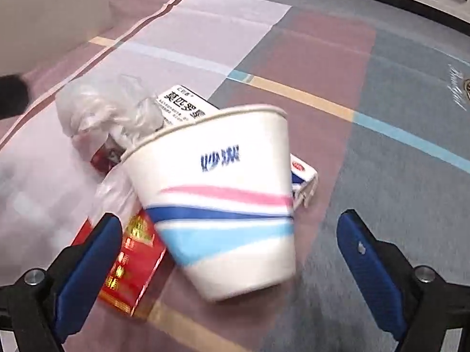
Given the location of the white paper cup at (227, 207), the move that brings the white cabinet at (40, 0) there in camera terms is 22cm right, 19cm down and 13cm back.
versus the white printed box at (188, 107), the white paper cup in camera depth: closer
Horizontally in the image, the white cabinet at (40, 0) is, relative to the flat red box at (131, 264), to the left.
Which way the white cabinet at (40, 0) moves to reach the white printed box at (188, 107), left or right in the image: right.
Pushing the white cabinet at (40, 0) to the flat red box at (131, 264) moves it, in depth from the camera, closer
